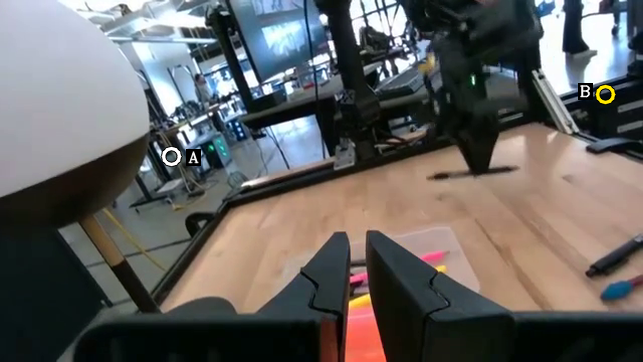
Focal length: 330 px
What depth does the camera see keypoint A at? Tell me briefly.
The depth of keypoint A is 4.507 m.
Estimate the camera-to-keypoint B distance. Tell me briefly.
From the lens, keypoint B is about 0.662 m away.
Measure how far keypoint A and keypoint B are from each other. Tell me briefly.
Straight-line distance, keypoint A to keypoint B: 4.704 m.
